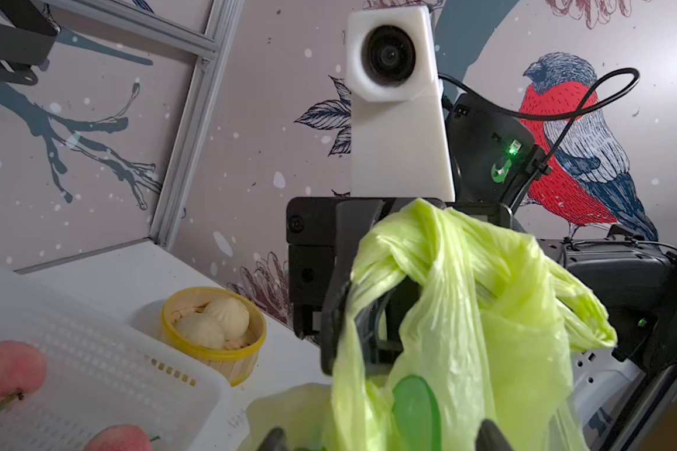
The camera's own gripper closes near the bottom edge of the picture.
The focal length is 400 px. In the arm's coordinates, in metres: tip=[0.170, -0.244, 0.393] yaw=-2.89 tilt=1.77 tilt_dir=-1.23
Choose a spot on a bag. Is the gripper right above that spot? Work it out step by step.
Bag: pixel (472, 336)
Where the gripper would land: (375, 441)
Gap right in the picture ≈ 0.020 m
Gap up in the picture ≈ 0.021 m
Picture right, in the arm's axes = (cos(yaw), sin(yaw)) = (cos(-2.89), sin(-2.89)) = (-0.969, -0.249)
Picture up, in the arm's axes = (-sin(yaw), cos(yaw)) = (0.249, -0.969)
Move = gap right * picture right + gap up * picture up = 0.020 * (-0.969, -0.249) + 0.021 * (0.249, -0.969) = (-0.014, -0.025) m
New position = tip + move = (0.170, -0.244) + (-0.014, -0.025) = (0.156, -0.269) m
Length of the move = sqrt((-0.014)^2 + (-0.025)^2) = 0.029 m
Lined up (within 0.02 m)? 0.029 >= 0.02, so no
